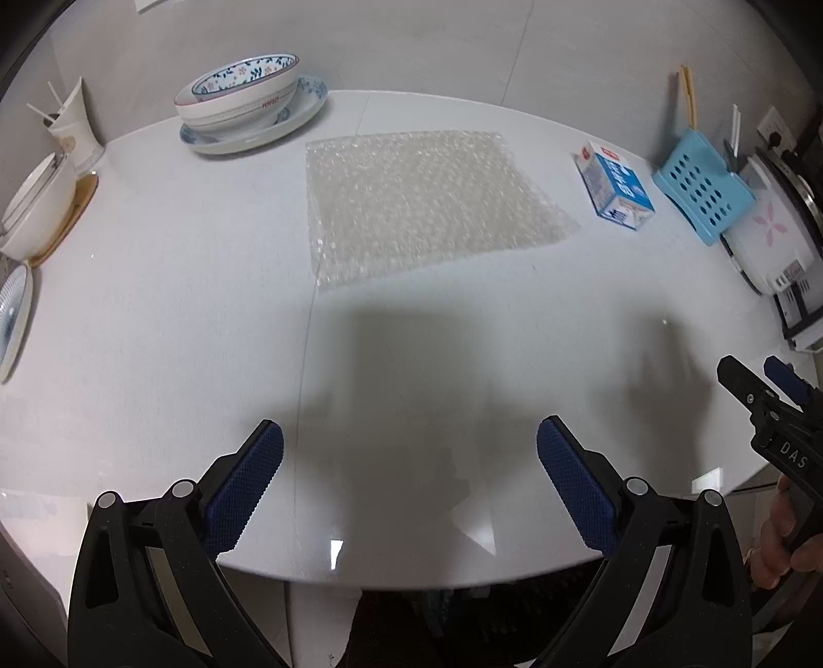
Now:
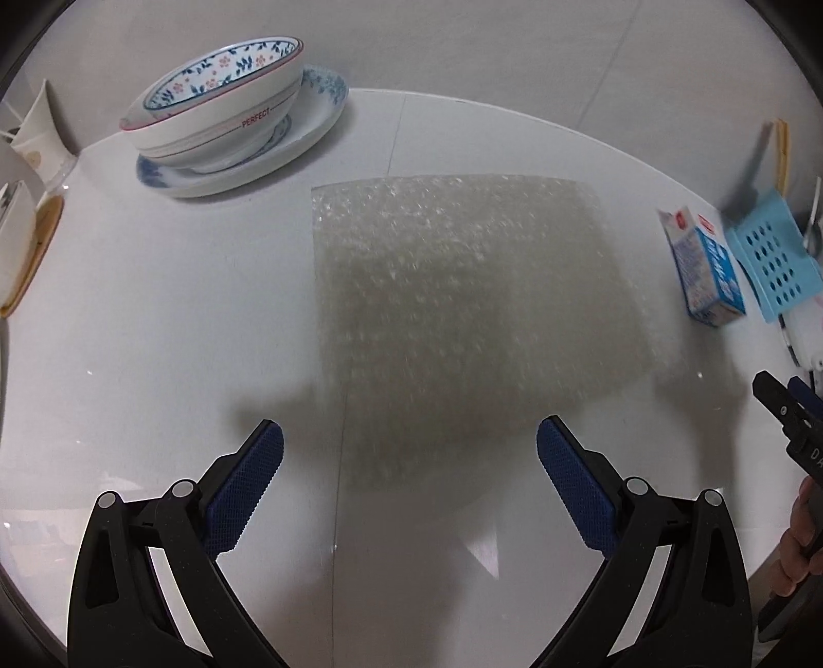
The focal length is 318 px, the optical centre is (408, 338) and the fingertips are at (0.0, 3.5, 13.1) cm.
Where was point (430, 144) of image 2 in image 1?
[385, 120]
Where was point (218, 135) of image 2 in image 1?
[239, 114]
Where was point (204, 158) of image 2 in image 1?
[226, 130]
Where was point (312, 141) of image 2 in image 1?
[304, 119]
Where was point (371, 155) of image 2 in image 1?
[345, 128]
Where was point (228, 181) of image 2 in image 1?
[243, 144]
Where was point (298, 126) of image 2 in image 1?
[294, 113]
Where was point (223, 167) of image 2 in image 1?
[238, 138]
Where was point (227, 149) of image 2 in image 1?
[243, 126]
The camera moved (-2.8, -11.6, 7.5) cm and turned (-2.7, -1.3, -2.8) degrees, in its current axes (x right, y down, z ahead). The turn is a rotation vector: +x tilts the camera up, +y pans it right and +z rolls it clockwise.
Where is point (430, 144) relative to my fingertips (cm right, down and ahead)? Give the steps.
In image 1: (385, 120)
Lens distortion: too large to triangulate
Depth by eye ≈ 22.9 cm
Right of the camera ≈ 1.8 cm
Down from the camera ≈ -16.2 cm
From the fingertips = (right, down, depth) - fingertips = (1.8, -16.2, 22.9) - (0.0, 3.5, 13.1) = (1.8, -19.7, 9.8) cm
Between the fingers? no
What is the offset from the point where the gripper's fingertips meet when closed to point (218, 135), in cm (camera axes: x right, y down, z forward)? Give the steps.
In image 1: (239, 114)
Lens distortion: too large to triangulate
Depth by eye ≈ 14.5 cm
Right of the camera ≈ -12.2 cm
Down from the camera ≈ -13.0 cm
From the fingertips = (right, down, depth) - fingertips = (-12.2, -13.0, 14.5) - (0.0, 3.5, 13.1) = (-12.2, -16.5, 1.4) cm
Between the fingers? no
